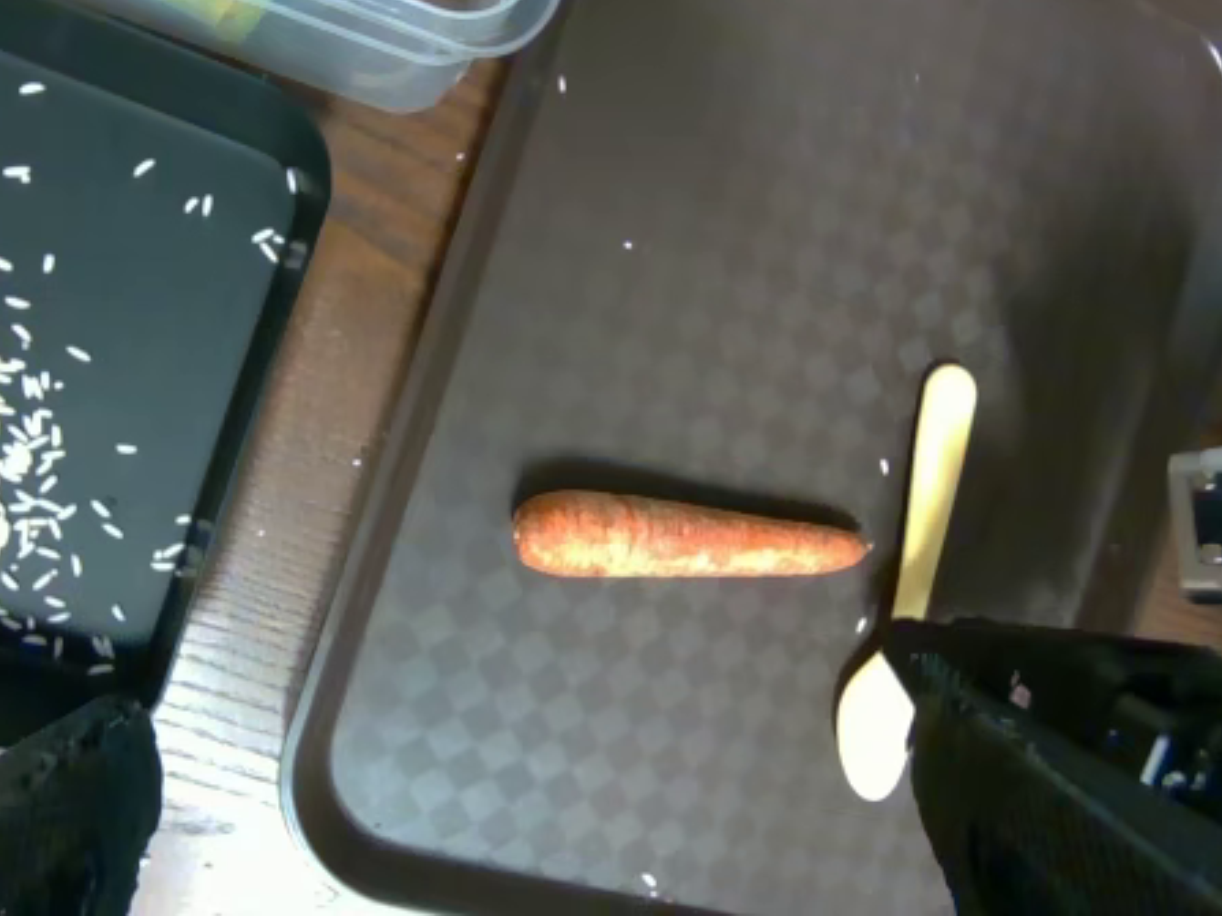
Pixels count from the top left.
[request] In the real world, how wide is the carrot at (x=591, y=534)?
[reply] 2.3 cm.
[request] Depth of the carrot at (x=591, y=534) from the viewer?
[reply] 28.2 cm.
